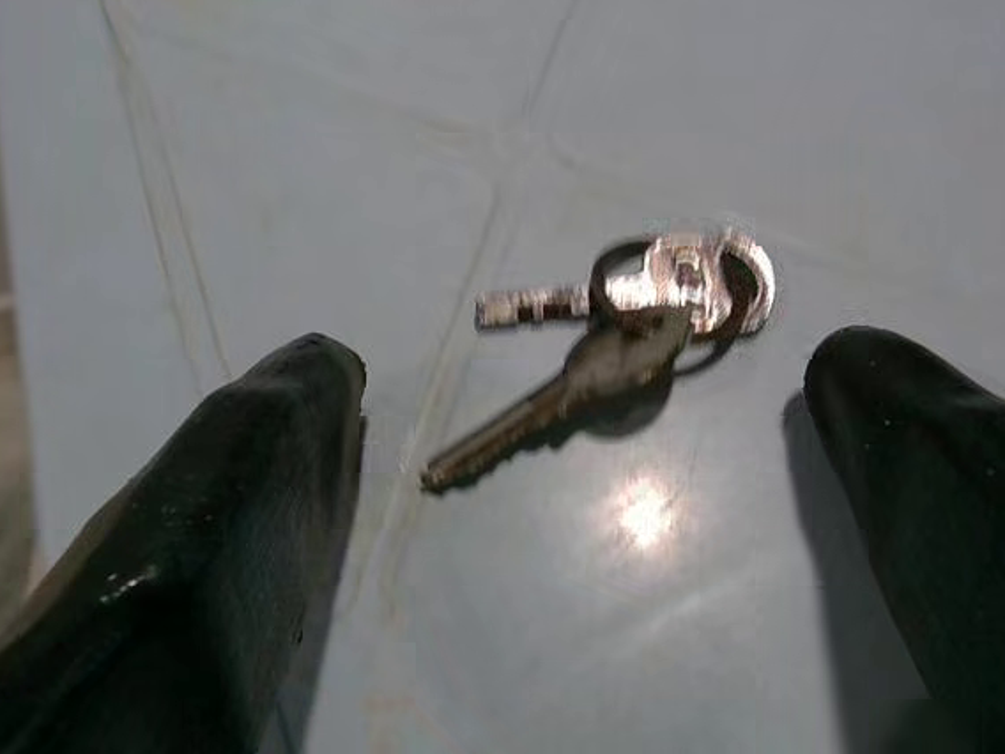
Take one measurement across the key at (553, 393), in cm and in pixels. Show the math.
Actual size: about 4.7 cm
Edge pixels: (430, 460), (688, 320)
Size in pixels = sqrt((688 - 430)^2 + (460 - 320)^2) = 294 px
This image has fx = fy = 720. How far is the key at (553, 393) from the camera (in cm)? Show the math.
Distance = focal length * actual size / size in pixels = 720 * 4.7 / 294 = 11.5 cm
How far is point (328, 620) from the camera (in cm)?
9.8
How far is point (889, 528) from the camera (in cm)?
8.1
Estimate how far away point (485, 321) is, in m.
0.123
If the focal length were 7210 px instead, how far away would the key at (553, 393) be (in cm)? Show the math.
Distance = focal length * actual size / size in pixels = 7210 * 4.7 / 294 = 115.3 cm
